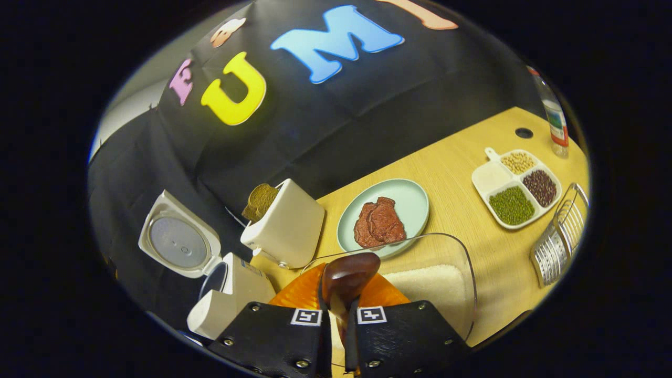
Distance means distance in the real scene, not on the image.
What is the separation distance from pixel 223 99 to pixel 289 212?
57.4 centimetres

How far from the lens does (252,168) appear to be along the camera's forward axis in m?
0.618

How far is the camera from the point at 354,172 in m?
0.561

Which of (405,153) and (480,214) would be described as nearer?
(480,214)

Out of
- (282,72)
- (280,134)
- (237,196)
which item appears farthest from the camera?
(237,196)

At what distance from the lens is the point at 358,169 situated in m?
0.551

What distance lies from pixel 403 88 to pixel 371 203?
14.41 inches

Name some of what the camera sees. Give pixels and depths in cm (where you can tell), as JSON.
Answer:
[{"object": "wooden spoon", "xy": [347, 275], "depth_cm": 7.7}, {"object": "wire chopstick holder", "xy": [559, 236]}]

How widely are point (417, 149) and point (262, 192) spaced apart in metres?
0.455

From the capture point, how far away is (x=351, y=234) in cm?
36.6

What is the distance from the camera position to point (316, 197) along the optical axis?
0.657 m

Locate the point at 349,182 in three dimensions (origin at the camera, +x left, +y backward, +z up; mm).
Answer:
(-45, -590, 38)

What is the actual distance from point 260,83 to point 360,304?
641 mm

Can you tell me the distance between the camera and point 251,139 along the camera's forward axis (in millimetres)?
540

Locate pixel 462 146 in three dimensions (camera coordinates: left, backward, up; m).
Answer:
(-0.320, -0.324, 0.132)

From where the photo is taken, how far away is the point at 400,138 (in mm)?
451

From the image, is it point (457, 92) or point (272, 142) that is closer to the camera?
point (457, 92)

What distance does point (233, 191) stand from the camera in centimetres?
70.8
